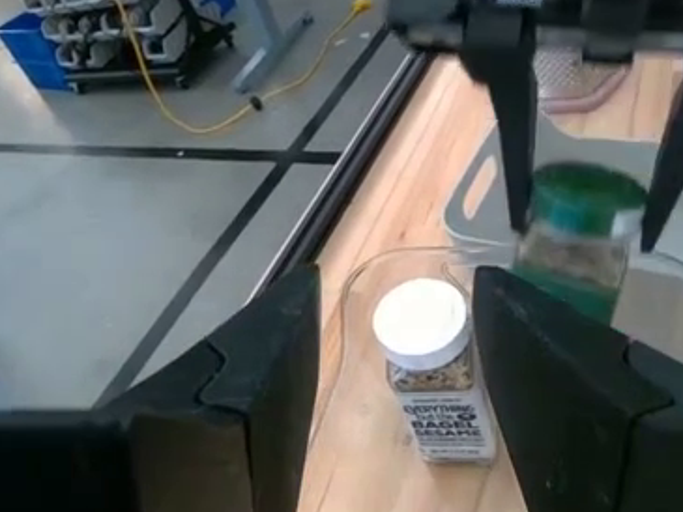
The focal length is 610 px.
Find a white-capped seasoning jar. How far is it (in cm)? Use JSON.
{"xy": [421, 314], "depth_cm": 28.5}
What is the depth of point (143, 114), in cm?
301.3
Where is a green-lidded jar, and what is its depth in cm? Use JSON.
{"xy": [588, 197], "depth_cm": 22.2}
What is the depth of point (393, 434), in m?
0.362
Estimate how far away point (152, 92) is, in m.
3.099
